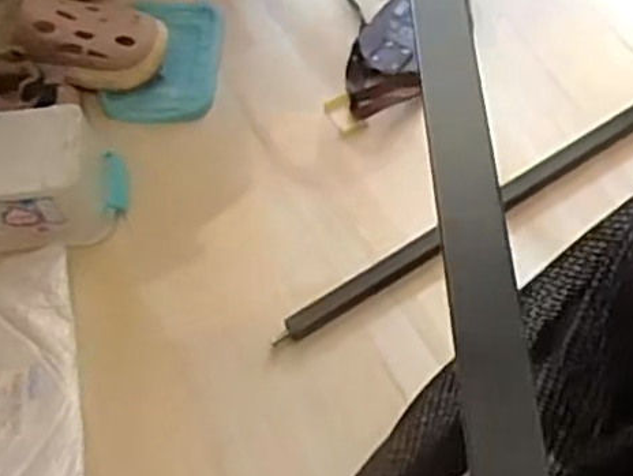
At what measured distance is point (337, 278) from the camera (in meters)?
0.842

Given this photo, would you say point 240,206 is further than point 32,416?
Yes

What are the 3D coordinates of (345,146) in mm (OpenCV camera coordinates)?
(33, -102, 954)

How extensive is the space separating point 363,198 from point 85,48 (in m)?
0.357

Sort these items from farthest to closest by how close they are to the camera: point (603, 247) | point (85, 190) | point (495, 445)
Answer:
point (85, 190) → point (603, 247) → point (495, 445)

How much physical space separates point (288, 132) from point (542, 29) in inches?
12.57

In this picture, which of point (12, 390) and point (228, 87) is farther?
point (228, 87)

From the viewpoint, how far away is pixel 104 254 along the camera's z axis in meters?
0.896

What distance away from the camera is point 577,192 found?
0.877 m

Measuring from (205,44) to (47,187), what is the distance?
0.297 m

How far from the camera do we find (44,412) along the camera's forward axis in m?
0.805

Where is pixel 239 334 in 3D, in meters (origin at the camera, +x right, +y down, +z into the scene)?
(-0.076, 0.095, 0.836)

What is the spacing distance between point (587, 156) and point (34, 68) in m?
0.607

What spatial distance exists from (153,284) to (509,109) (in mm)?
431

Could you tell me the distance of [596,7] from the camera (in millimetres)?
984

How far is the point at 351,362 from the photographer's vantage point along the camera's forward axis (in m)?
0.812

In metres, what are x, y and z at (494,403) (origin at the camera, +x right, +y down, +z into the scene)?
(0.046, 0.043, 0.217)

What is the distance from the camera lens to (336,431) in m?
0.778

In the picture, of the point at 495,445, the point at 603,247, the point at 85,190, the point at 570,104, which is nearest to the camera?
the point at 495,445

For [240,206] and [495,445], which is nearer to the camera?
[495,445]

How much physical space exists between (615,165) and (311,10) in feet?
1.375

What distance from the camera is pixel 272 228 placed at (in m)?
0.904

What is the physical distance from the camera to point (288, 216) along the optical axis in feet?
2.988
